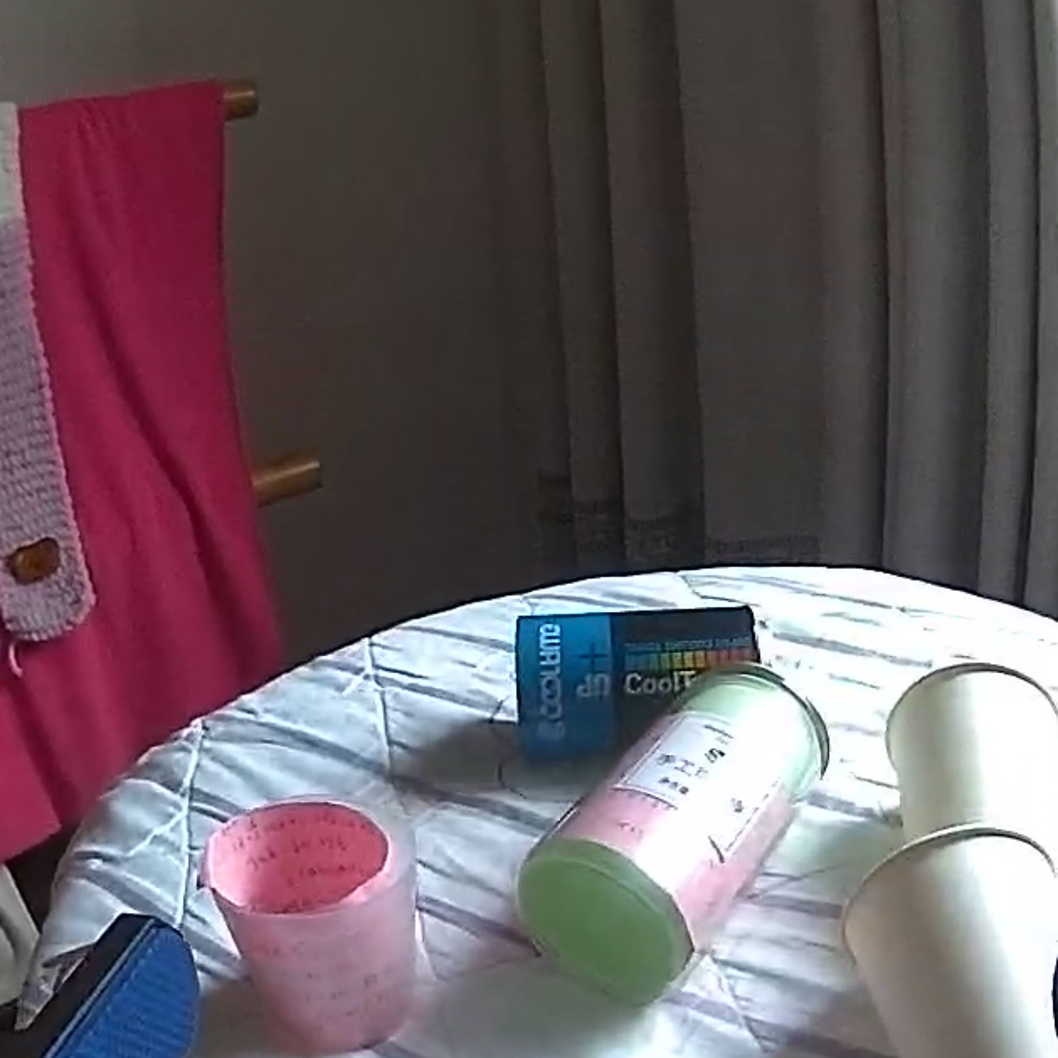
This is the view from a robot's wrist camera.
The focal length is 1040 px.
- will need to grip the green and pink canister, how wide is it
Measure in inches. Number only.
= 2.4
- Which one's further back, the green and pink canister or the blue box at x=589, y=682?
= blue box
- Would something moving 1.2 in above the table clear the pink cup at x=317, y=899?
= no
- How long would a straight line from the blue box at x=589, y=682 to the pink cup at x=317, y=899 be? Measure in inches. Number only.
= 5.9
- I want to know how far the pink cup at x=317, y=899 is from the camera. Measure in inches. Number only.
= 14.0
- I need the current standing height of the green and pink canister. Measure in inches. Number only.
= 2.4
